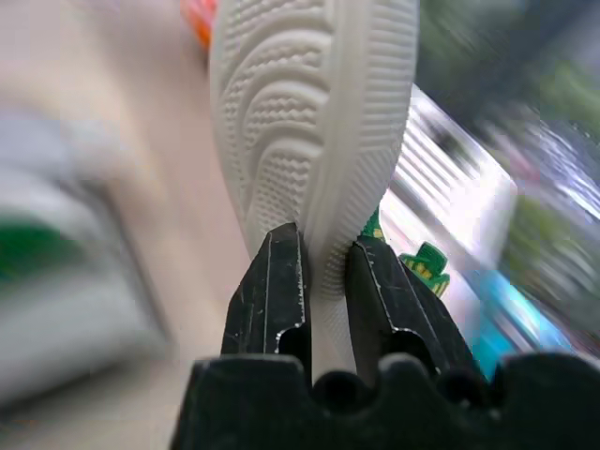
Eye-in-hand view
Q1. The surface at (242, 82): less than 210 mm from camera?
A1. yes

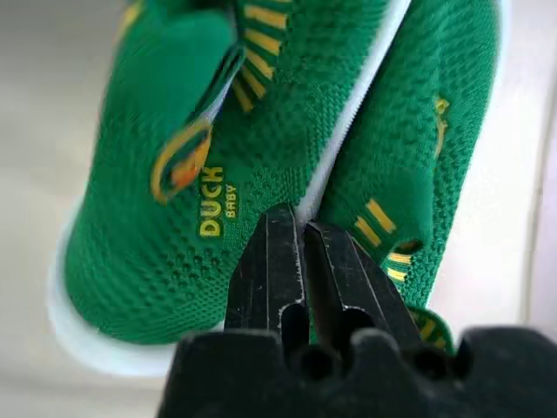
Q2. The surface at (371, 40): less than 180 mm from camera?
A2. yes

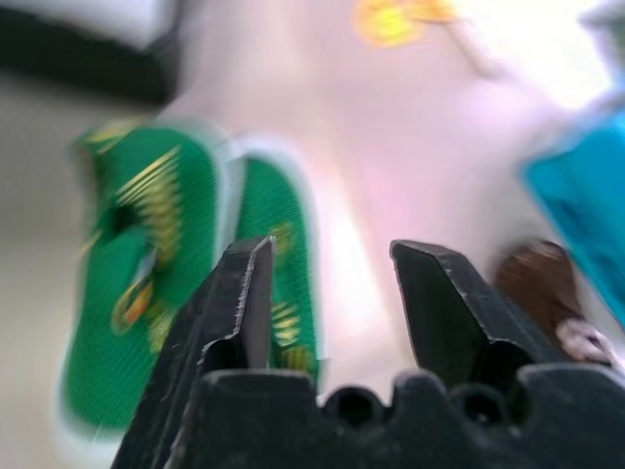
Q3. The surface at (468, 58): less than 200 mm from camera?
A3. no

